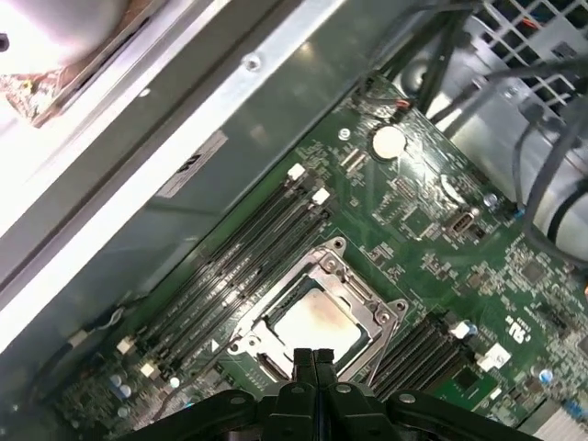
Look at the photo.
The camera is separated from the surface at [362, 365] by 22.9 centimetres.
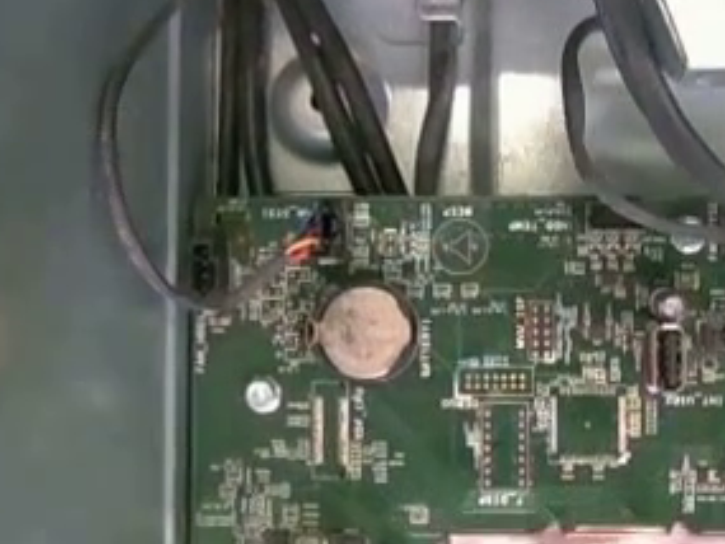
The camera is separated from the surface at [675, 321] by 20.4 centimetres.
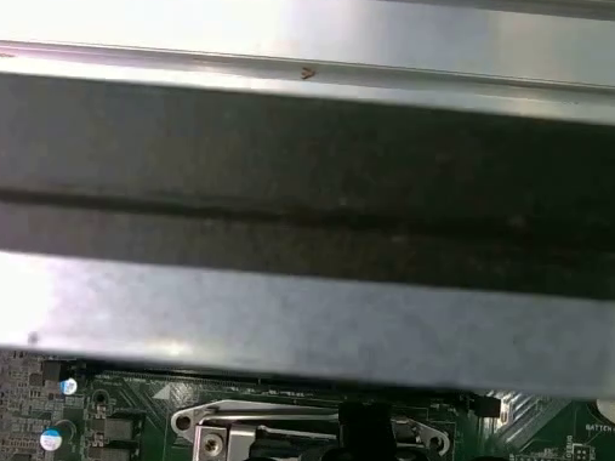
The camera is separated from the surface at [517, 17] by 21.1 centimetres.
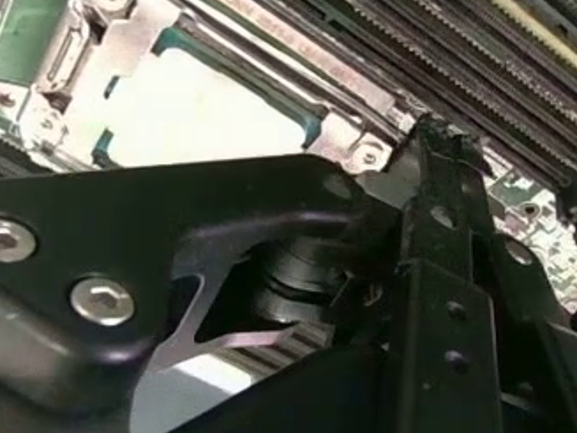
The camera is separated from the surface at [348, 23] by 15.2 centimetres.
